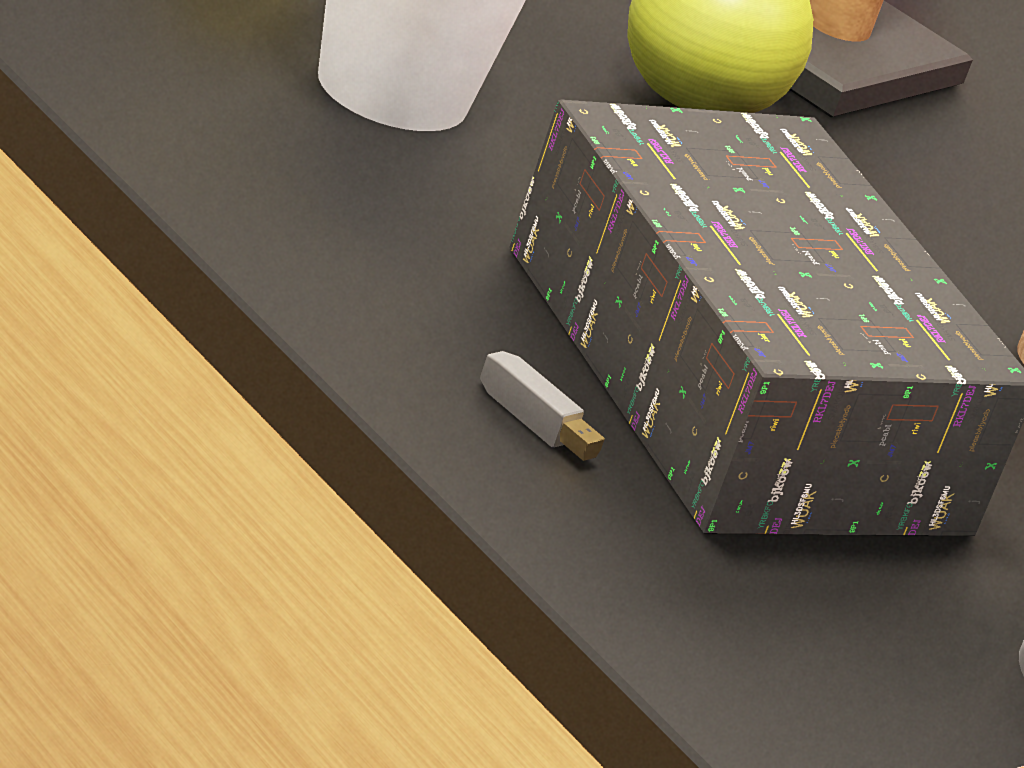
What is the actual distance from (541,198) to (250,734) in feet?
3.55

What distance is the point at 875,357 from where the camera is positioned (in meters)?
1.15

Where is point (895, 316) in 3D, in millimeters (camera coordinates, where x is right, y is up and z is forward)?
(124, 22, 1182)

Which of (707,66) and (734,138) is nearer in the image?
(734,138)

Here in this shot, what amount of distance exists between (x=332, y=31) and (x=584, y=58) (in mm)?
138

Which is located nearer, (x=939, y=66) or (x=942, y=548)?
(x=942, y=548)

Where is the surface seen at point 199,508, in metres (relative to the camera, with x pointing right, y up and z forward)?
(-0.212, -0.085, 2.486)

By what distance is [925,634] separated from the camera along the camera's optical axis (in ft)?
3.75

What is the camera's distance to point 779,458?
45.14 inches

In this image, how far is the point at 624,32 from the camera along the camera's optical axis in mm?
1461

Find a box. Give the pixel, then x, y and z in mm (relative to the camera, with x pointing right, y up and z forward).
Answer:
(768, 323), at (81, 19, 1153)

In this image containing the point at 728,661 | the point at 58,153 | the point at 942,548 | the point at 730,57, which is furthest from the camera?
the point at 730,57

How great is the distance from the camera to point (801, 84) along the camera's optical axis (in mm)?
1452

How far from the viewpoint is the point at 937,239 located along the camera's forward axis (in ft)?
4.54

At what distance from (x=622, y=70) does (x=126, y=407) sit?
1188mm

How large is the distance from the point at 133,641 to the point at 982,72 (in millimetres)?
963

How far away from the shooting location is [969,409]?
1.17 metres

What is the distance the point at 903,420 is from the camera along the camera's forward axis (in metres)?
1.16
